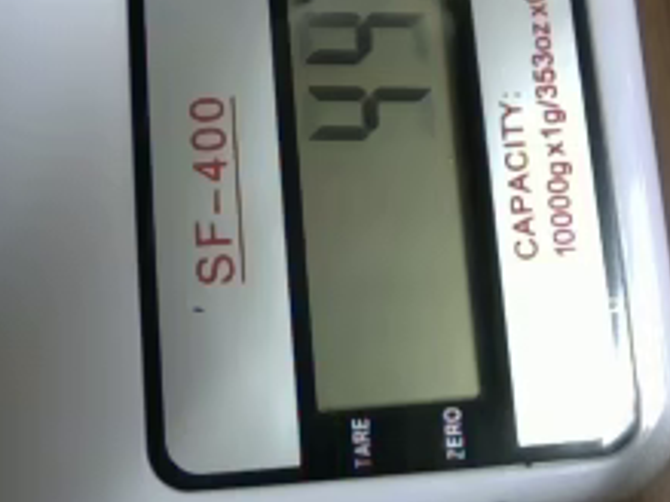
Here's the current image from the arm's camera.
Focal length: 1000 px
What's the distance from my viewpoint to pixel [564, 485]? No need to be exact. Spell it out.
eleven centimetres

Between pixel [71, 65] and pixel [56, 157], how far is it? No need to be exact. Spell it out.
one centimetre

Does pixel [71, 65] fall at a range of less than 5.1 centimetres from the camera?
no

